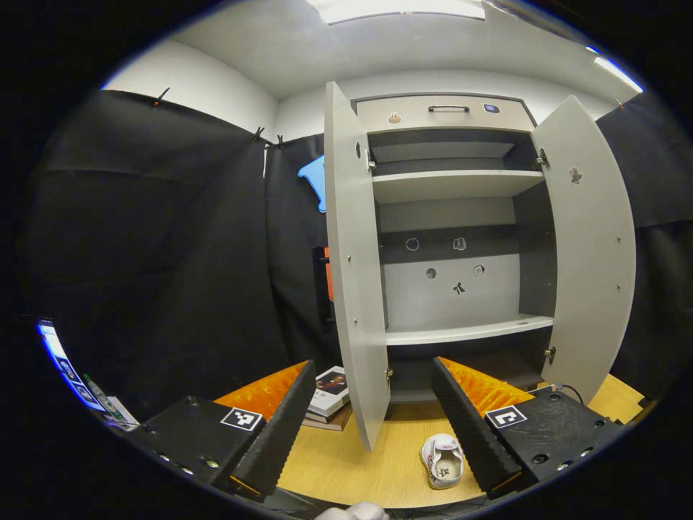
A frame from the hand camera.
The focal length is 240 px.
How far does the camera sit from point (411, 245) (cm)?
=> Approximately 71.6cm
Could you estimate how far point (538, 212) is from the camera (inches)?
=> Approximately 18.0in
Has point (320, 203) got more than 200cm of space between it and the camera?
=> Nope
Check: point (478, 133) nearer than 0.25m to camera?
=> Nope
